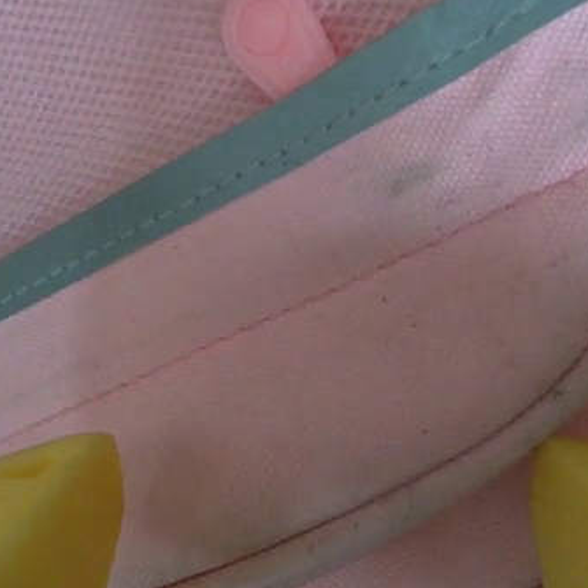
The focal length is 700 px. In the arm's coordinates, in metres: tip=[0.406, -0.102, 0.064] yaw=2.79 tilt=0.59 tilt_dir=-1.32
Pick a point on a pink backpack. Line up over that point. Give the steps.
Pink backpack: at (369, 316)
Going straight down, the gripper lands at: (324, 467)
Gap right in the image ≈ 0.006 m
Gap up in the image ≈ 0.021 m
Image right, in the arm's axes = (cos(yaw), sin(yaw)) = (cos(2.79), sin(2.79)) = (-0.939, 0.344)
Image up, in the arm's axes = (-sin(yaw), cos(yaw)) = (-0.344, -0.939)
Move = gap right * image right + gap up * image up = 0.006 * (-0.939, 0.344) + 0.021 * (-0.344, -0.939) = (-0.013, -0.018) m
Goal = tip + move = (0.406, -0.102) + (-0.013, -0.018) = (0.393, -0.120) m
Distance to move = sqrt((-0.013)^2 + (-0.018)^2) = 0.022 m
Lined up to begin with (within 0.02 m)? 0.022 >= 0.02, so no
